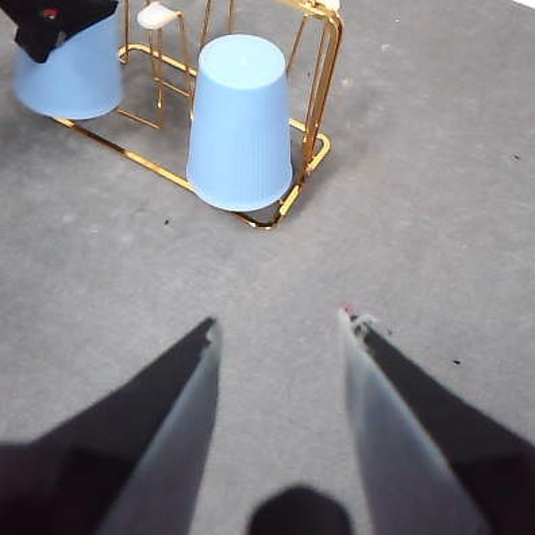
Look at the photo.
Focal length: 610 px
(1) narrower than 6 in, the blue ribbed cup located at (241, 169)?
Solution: yes
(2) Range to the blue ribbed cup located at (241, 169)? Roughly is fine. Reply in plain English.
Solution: Relative to the camera, the blue ribbed cup located at (241, 169) sits at a depth of 42 cm.
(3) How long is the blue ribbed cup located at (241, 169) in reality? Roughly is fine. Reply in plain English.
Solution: Measured along its longest side, the blue ribbed cup located at (241, 169) is about 12 cm.
